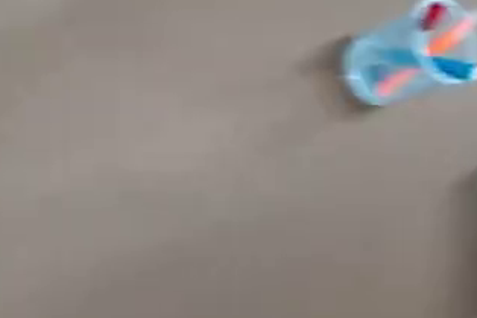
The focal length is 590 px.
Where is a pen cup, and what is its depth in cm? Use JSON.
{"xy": [413, 57], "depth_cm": 60.1}
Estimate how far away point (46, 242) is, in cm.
46.2
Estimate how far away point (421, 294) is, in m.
0.670
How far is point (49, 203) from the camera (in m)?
0.467
